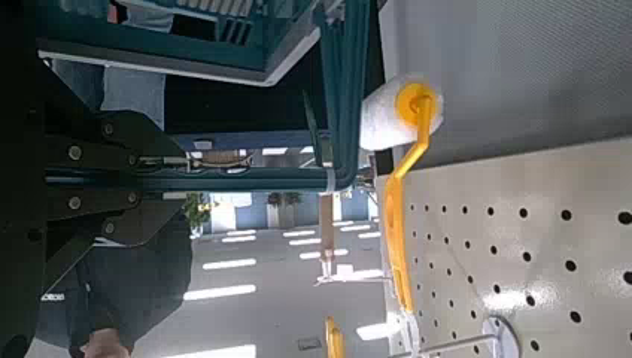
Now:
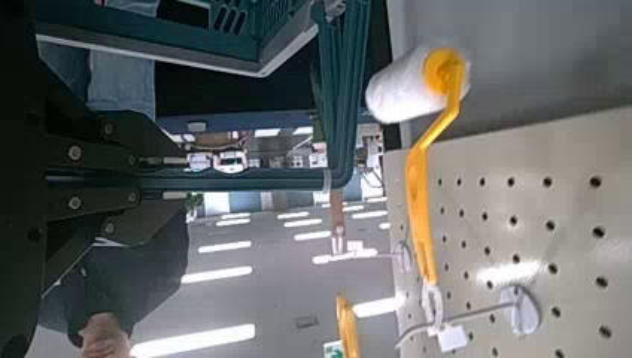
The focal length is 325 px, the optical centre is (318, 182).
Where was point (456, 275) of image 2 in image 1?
[443, 303]
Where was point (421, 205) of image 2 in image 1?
[396, 234]
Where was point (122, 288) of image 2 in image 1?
[122, 305]
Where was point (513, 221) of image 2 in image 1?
[493, 251]
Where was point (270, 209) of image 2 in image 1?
[276, 227]
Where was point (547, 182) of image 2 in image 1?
[523, 213]
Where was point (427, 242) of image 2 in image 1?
[402, 271]
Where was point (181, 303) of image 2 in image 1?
[183, 321]
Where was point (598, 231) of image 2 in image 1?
[570, 265]
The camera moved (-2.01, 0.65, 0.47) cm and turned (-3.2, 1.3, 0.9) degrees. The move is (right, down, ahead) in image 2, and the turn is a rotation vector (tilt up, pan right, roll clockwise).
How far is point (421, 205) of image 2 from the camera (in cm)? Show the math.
Same point in image 1: (396, 234)
Lens distortion: small
With the camera's turn undone = (396, 234) rotated by (3.2, -1.3, -0.9) degrees = (388, 214)
Parallax in x = 388 − 421 = -33 px
Pixels from centre = 388 − 318 = 70 px
Depth = (focal length × move right − pixels from centre × move ahead) / parallax = (325 × (-2.01) − 70 × 0.47) / (-33) = (-653.25 − 32.9) / (-33) = -686.15 / (-33) = 20.8 cm
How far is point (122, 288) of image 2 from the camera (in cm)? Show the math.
Same point in image 1: (122, 305)
Lens distortion: small
With the camera's turn undone = (122, 305) rotated by (3.2, -1.3, -0.9) degrees = (118, 289)
Parallax in x = 118 − 122 = -4 px, too small to triangulate
Estimated depth ≈ 116.3 cm
